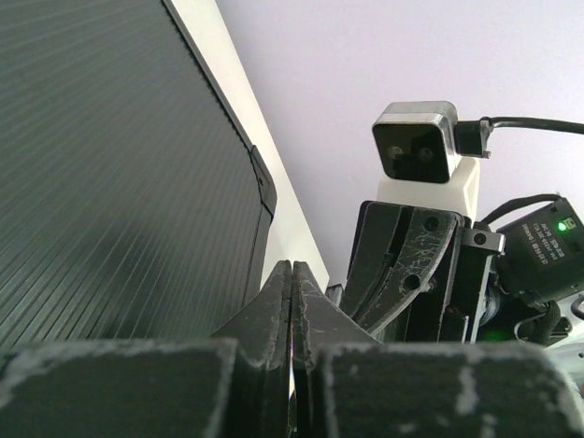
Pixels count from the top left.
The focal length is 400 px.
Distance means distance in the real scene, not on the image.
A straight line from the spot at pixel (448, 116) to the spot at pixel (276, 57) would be 615 millimetres long.
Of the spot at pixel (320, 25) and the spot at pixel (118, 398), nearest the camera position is the spot at pixel (118, 398).
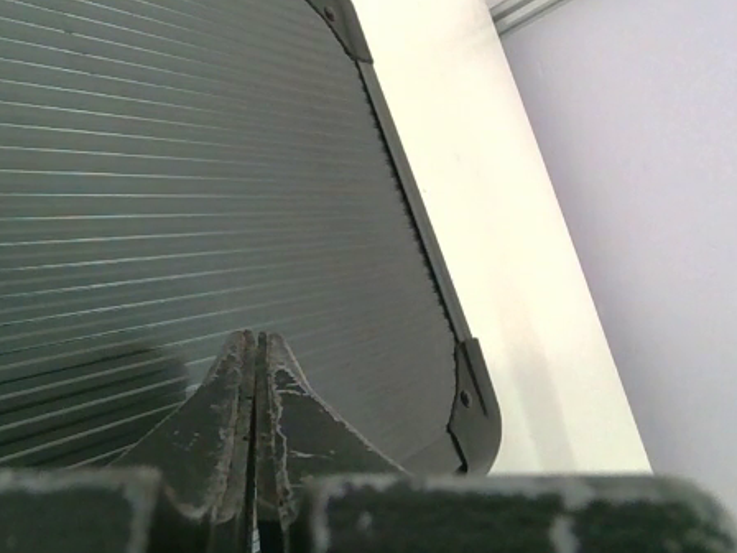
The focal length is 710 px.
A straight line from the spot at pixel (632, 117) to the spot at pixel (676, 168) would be 76 millimetres long.
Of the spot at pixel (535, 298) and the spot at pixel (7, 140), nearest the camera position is the spot at pixel (7, 140).
